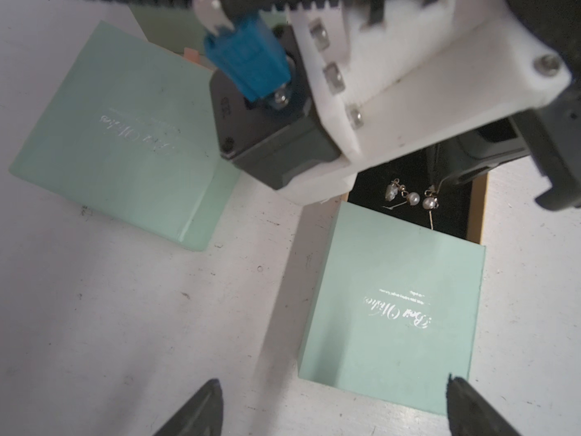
What depth does the camera see point column 213, row 242 at (meters)? Answer: 0.180
Judge whether point column 390, row 79 lies more than 0.2 meters away from the camera. Answer: Nope
Quick one: point column 416, row 352 nearer the lens than point column 417, row 101? Answer: Nope
